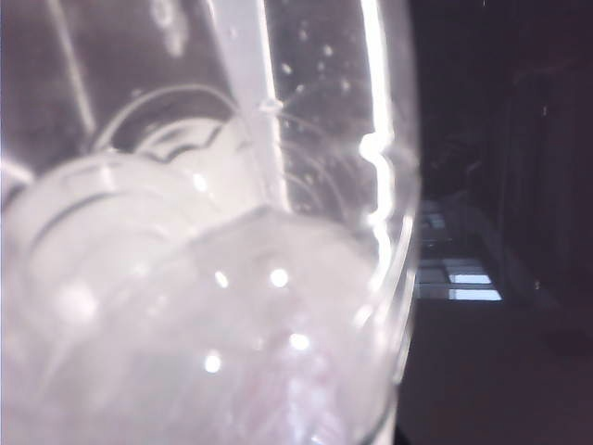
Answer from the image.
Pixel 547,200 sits 470 mm from the camera.
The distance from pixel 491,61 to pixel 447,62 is 45 mm.
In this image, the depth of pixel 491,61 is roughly 438 mm.
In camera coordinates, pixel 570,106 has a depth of 440 mm.
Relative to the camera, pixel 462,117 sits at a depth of 457 mm.
